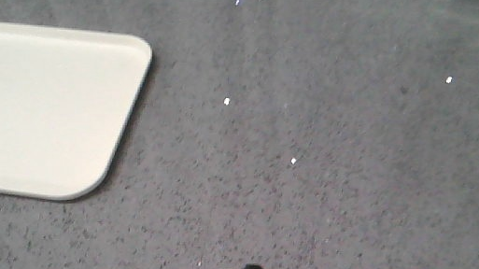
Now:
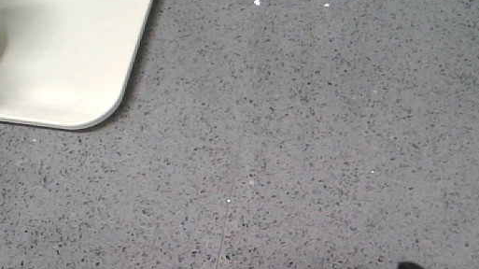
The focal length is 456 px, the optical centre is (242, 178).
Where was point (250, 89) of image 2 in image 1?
[220, 169]
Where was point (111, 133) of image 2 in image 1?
[94, 203]
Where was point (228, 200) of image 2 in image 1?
[199, 263]
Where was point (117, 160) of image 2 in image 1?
[98, 227]
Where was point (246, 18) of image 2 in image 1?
[217, 113]
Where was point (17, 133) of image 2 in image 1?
[5, 202]
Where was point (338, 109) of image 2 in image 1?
[296, 188]
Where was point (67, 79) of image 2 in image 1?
[57, 158]
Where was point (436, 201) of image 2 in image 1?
[382, 266]
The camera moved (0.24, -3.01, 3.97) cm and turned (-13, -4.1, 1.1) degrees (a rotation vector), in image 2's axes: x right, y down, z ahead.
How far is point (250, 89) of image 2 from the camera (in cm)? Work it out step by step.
Match in image 1: (220, 169)
Lens distortion: small
With the camera's turn undone = (220, 169) rotated by (13, 4.1, -1.1) degrees = (251, 63)
Shift in y = 63 - 89 = -26 px
Pixels from centre = 63 - 178 = -115 px
Depth = (focal length × move down - pixels from centre × move ahead) / shift = (456 × (-3.01) - (-115) × 3.97) / (-26) = (-1372.56 - (-456.55)) / (-26) = -916.01 / (-26) = 35.2 cm
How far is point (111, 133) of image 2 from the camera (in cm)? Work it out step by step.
Match in image 1: (94, 203)
Lens distortion: small
With the camera's turn undone = (94, 203) rotated by (13, 4.1, -1.1) degrees = (127, 102)
Shift in y = 102 - 133 = -31 px
Pixels from centre = 102 - 178 = -76 px
Depth = (focal length × move down - pixels from centre × move ahead) / shift = (456 × (-3.01) - (-76) × 3.97) / (-31) = (-1372.56 - (-301.72)) / (-31) = -1070.84 / (-31) = 34.5 cm
